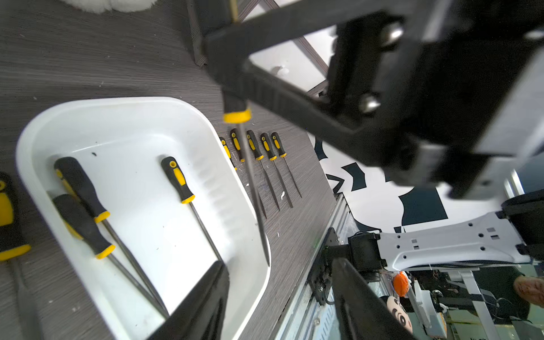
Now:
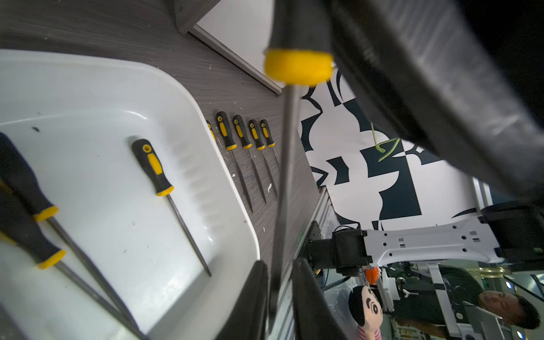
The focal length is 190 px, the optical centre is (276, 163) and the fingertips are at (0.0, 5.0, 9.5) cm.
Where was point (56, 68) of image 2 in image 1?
[108, 108]
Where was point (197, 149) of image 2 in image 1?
[213, 163]
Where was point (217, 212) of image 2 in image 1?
[232, 217]
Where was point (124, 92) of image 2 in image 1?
[155, 121]
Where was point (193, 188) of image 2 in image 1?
[212, 196]
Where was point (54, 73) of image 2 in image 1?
[107, 113]
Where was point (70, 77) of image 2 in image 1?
[117, 114]
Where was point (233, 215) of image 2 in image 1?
[246, 219]
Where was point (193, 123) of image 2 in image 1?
[208, 141]
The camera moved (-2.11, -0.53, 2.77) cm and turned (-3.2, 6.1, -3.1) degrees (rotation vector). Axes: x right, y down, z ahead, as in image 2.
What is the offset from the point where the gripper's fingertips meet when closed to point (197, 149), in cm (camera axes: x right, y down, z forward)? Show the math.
Same point in image 1: (213, 163)
Lens distortion: small
Corrected for the turn = (213, 163) rotated by (3.2, -6.1, 3.1) degrees = (190, 148)
Parallax in x = 190 - 197 = -7 px, too small to triangulate
Estimated depth ≈ 22.0 cm
Right of the camera = (x - centre x) * depth / focal length = (197 - 276) * 22.0 / 190 = -9.1 cm
Down from the camera = (y - centre y) * depth / focal length = (149 - 163) * 22.0 / 190 = -1.6 cm
Offset = (right, down, depth) - fingertips = (-9.1, -1.6, 22.0) - (0.0, 5.0, 9.5) = (-9.1, -6.6, 12.5) cm
Between the fingers? no
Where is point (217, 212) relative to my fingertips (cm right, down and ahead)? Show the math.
Same point in image 1: (232, 217)
Lens distortion: small
Corrected for the turn = (232, 217) rotated by (3.2, -6.1, 3.1) degrees = (208, 204)
Parallax in x = 208 - 217 = -9 px, too small to triangulate
Estimated depth ≈ 24.3 cm
Right of the camera ≈ -7.7 cm
Down from the camera ≈ 5.9 cm
Offset = (right, down, depth) - fingertips = (-7.7, 5.9, 24.3) - (0.0, 5.0, 9.5) = (-7.7, 0.9, 14.8) cm
Between the fingers? no
